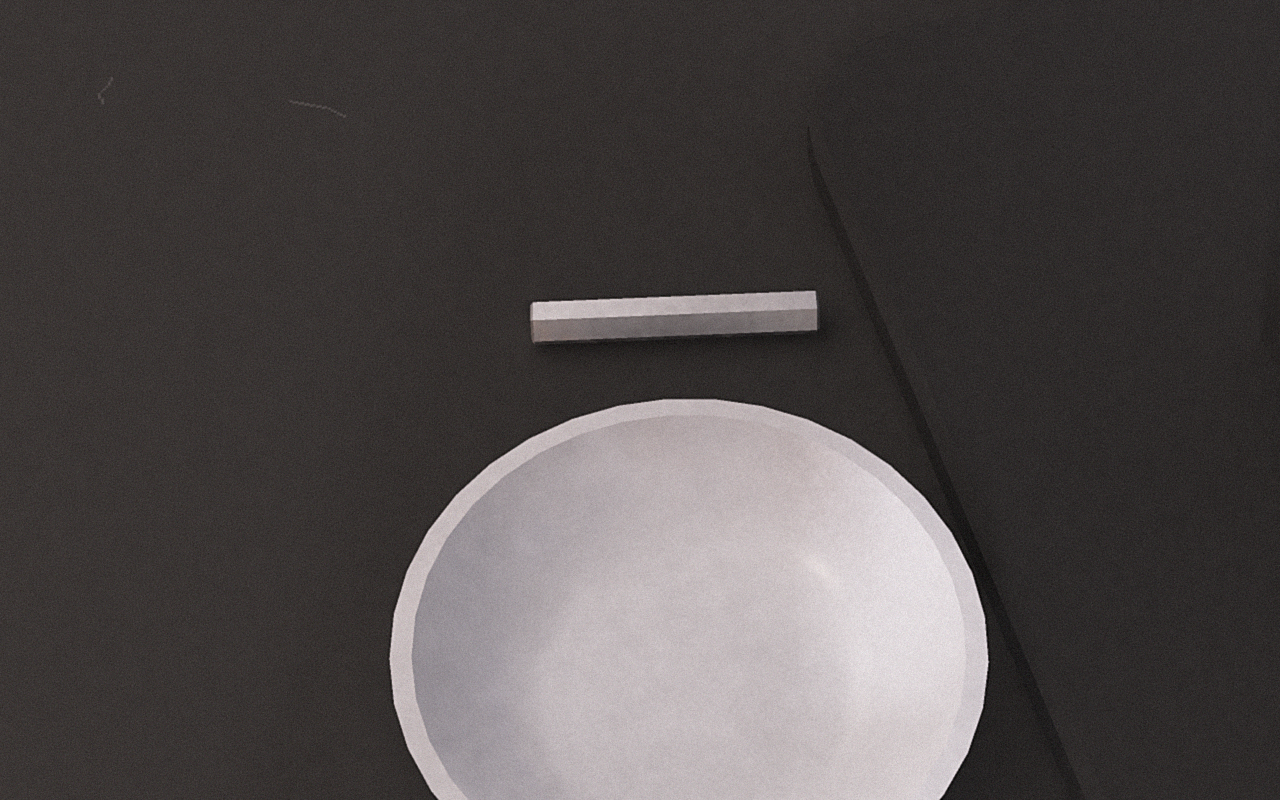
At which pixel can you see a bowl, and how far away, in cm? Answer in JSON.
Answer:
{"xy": [689, 619], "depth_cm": 33.1}

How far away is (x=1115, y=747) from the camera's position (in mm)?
310

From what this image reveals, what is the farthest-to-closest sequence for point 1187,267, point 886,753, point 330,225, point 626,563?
point 330,225, point 1187,267, point 626,563, point 886,753

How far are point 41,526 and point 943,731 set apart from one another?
14.2 cm

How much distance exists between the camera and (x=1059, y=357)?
35.0 centimetres

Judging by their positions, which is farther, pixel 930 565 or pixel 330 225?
pixel 330 225

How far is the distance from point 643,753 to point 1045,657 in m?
0.058

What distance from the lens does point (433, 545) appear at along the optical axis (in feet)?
1.056

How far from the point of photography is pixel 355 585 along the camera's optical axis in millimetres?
340

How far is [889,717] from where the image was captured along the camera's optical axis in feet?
1.038

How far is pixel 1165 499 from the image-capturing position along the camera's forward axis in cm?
33.4

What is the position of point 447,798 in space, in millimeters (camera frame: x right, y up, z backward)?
(-25, -53, -298)

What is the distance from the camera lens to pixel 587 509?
33.6 cm

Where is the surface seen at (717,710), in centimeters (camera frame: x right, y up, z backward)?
(1.1, -4.4, -32.1)

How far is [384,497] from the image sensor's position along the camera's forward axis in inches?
13.77

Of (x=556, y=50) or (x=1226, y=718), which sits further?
(x=556, y=50)

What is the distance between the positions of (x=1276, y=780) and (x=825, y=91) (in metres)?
0.142

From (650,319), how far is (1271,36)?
0.400ft
